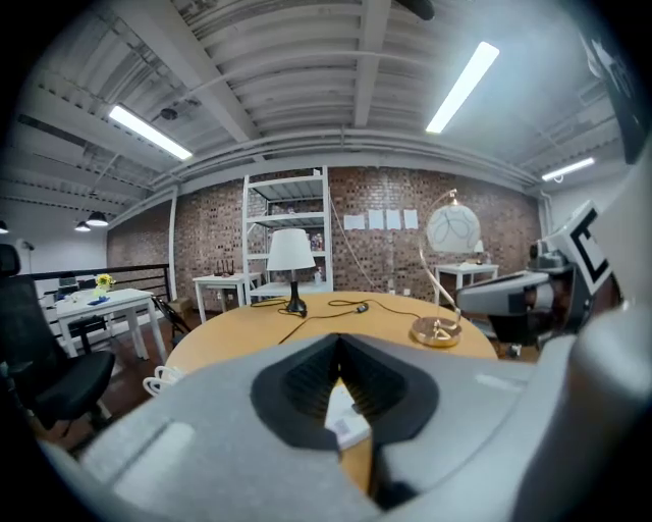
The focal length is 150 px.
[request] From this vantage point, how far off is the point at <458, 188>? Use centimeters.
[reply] 197.9 centimeters from the camera.
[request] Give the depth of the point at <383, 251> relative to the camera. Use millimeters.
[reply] I'd estimate 2054 millimeters.
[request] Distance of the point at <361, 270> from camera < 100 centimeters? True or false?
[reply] False.
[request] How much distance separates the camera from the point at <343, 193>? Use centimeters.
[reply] I'd say 202.5 centimeters.
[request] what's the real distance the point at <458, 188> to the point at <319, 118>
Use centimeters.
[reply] Approximately 243.0 centimeters.
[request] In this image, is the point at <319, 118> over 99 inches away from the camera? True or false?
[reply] False.
